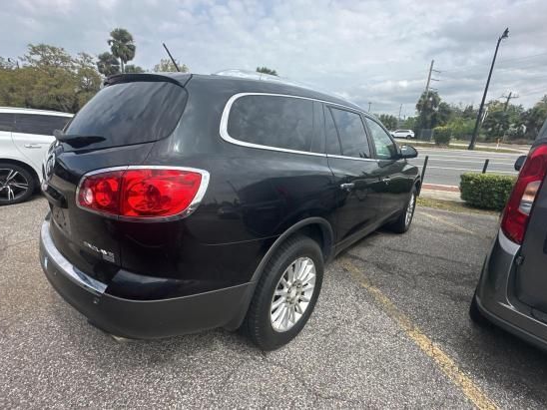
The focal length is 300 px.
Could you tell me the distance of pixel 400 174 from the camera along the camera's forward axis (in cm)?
383

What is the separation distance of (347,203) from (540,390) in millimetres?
1708

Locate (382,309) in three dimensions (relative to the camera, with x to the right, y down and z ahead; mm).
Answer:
(957, 918, 2640)

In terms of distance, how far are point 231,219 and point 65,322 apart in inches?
66.4

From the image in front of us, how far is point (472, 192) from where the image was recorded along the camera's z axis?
6.91m

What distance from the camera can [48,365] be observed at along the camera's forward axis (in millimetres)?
1833

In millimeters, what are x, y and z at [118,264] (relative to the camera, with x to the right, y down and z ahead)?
(-752, 290, 1449)

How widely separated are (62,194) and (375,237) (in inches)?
153

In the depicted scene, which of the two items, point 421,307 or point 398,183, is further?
point 398,183

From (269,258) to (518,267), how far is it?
4.72 feet

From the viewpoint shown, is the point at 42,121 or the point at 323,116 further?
the point at 42,121

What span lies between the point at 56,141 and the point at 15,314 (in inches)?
55.1

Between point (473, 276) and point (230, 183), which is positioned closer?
point (230, 183)

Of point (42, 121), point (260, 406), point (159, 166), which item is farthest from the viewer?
point (42, 121)

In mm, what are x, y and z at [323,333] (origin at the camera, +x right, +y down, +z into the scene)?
(385, 985, 2302)

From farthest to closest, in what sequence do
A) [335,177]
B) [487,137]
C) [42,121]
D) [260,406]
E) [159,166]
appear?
[487,137] → [42,121] → [335,177] → [260,406] → [159,166]

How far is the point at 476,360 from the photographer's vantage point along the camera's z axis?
6.94ft

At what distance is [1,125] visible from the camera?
4.83 meters

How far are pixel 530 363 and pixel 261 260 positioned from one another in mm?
2063

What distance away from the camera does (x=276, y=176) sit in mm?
1778

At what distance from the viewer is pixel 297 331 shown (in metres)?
2.21

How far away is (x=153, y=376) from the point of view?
1818 millimetres

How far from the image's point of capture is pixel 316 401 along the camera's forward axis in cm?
174
